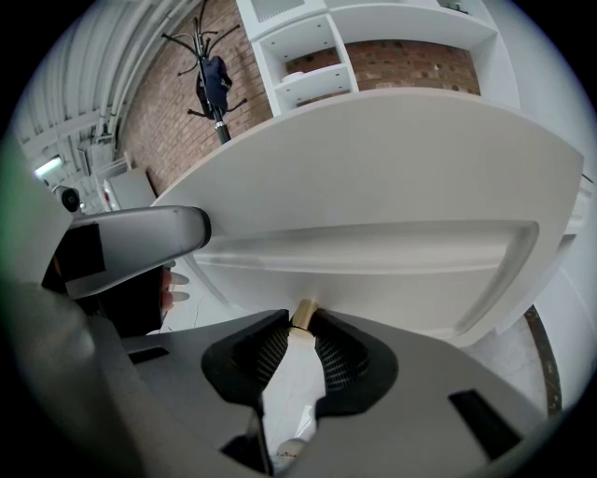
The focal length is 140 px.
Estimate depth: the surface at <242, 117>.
About 0.69 metres.
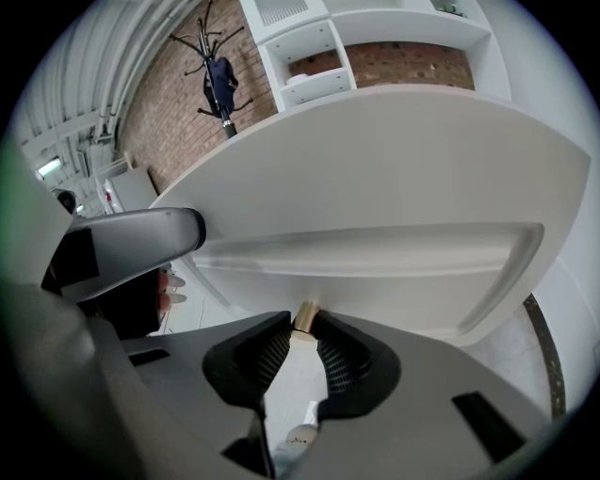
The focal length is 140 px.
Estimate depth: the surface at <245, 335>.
About 0.06 metres.
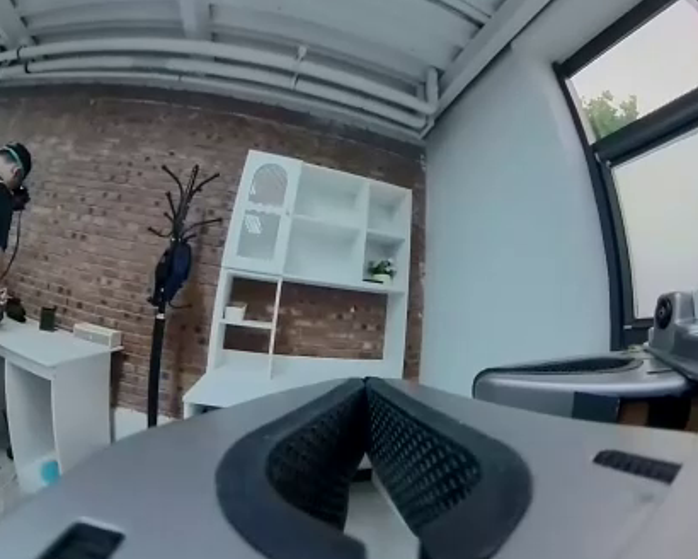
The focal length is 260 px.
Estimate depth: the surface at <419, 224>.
About 1.94 metres.
